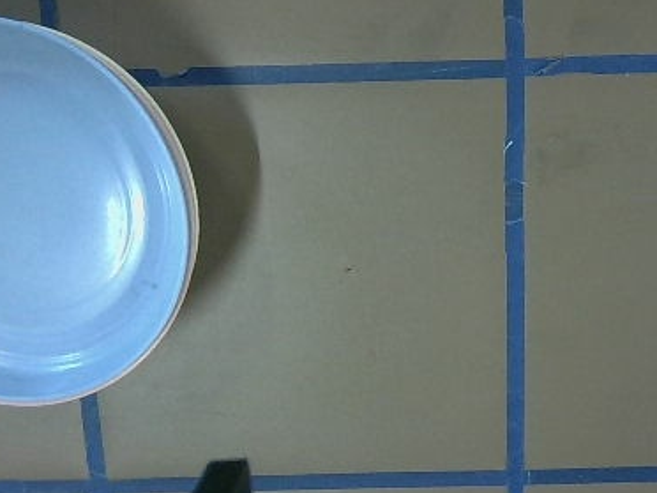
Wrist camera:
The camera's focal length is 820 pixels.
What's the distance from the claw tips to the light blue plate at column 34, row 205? Around 0.368 meters
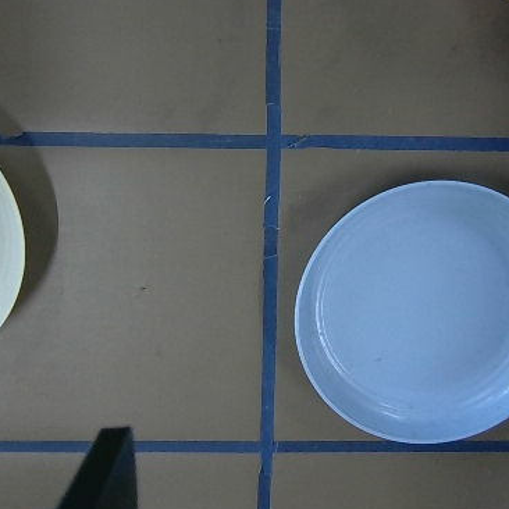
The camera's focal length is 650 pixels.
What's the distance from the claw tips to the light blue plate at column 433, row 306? Around 0.342 meters
